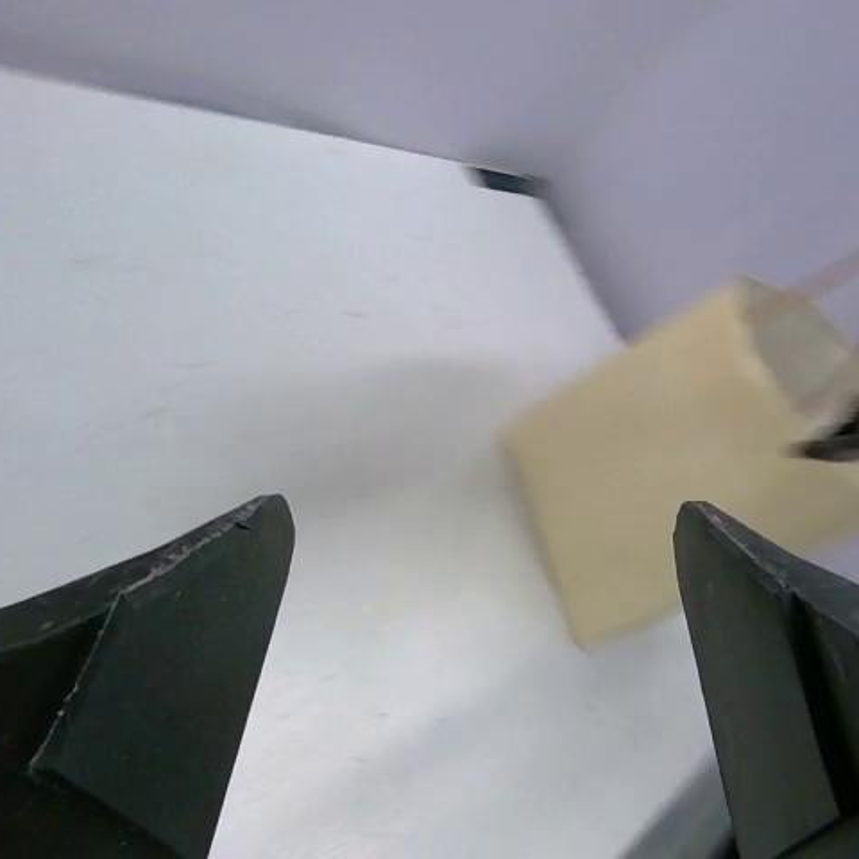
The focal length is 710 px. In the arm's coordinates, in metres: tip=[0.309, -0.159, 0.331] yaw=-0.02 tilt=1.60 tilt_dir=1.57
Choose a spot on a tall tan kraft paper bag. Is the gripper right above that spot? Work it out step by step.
Tall tan kraft paper bag: pixel (691, 416)
Spot straight below the gripper: (95, 803)
Offset right in the picture ≈ 0.265 m
Offset up in the picture ≈ 0.265 m
Picture right, in the arm's axes = (cos(yaw), sin(yaw)) = (cos(-0.02), sin(-0.02)) = (1.000, -0.020)
Picture up, in the arm's axes = (-sin(yaw), cos(yaw)) = (0.020, 1.000)
Move = offset right * picture right + offset up * picture up = 0.265 * (1.000, -0.020) + 0.265 * (0.020, 1.000) = (0.270, 0.260) m
New position = tip + move = (0.309, -0.159) + (0.270, 0.260) = (0.579, 0.101) m
Length of the move = sqrt(0.270^2 + 0.260^2) = 0.375 m
Lined up (within 0.02 m)? 0.375 >= 0.02, so no
